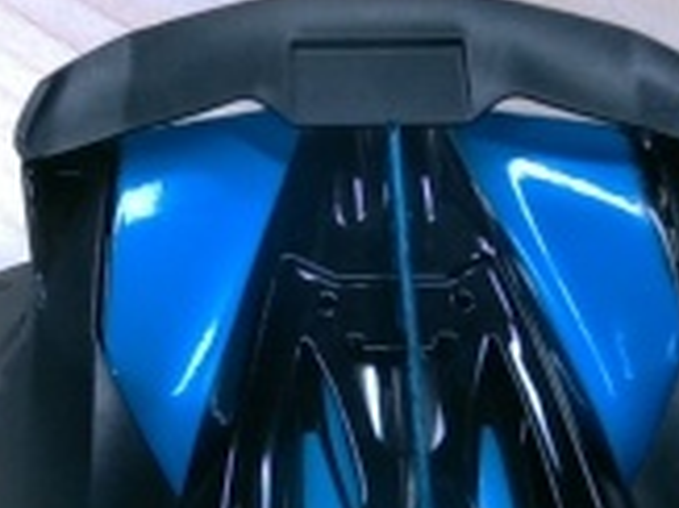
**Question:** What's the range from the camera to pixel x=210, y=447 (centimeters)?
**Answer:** 7.3 cm

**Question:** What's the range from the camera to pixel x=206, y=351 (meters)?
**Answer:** 0.074 m

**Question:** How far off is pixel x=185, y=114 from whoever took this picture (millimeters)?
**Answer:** 76 mm

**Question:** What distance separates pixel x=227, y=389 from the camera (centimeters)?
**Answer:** 7.4 cm

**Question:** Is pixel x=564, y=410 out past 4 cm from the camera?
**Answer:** yes

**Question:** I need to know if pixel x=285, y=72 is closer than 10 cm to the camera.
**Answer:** yes

